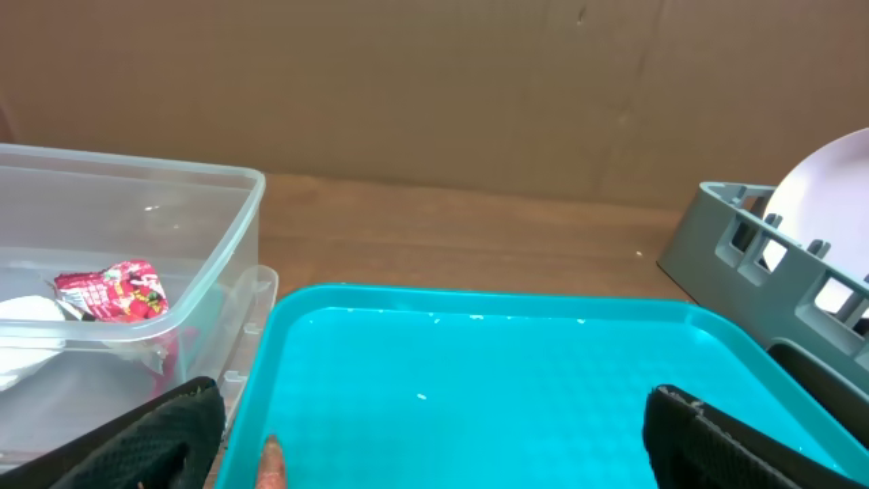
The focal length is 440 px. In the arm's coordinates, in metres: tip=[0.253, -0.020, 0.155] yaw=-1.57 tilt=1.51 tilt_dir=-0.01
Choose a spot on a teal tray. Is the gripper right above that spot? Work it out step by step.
Teal tray: pixel (439, 389)
Going straight down, the gripper lands: below the image
Gap right in the image ≈ 0.028 m
Gap up in the image ≈ 0.152 m
Image right, in the arm's axes = (cos(yaw), sin(yaw)) = (cos(-1.57), sin(-1.57)) = (0.001, -1.000)
Image up, in the arm's axes = (-sin(yaw), cos(yaw)) = (1.000, 0.001)
Move = gap right * image right + gap up * image up = 0.028 * (0.001, -1.000) + 0.152 * (1.000, 0.001) = (0.152, -0.028) m
New position = tip + move = (0.253, -0.020) + (0.152, -0.028) = (0.405, -0.048) m
Distance to move = sqrt(0.152^2 + (-0.028)^2) = 0.155 m
Lined up (within 0.02 m)? 0.155 >= 0.02, so no
